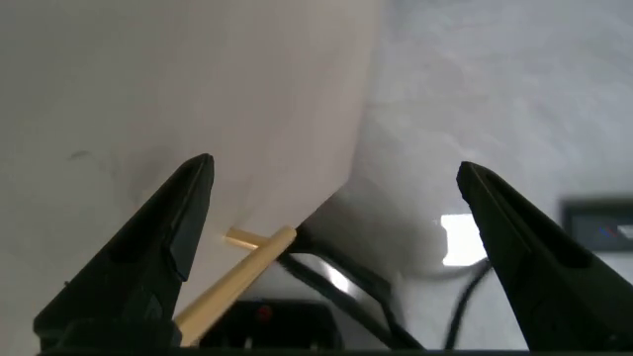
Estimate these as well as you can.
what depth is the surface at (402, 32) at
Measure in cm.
It's 67.0cm away.
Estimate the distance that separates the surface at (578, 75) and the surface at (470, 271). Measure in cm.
roughly 44.8cm
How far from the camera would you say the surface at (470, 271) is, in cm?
It's about 72.9cm away.
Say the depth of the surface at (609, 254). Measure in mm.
Around 645mm.
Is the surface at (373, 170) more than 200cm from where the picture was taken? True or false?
false
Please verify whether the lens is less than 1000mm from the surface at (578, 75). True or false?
true
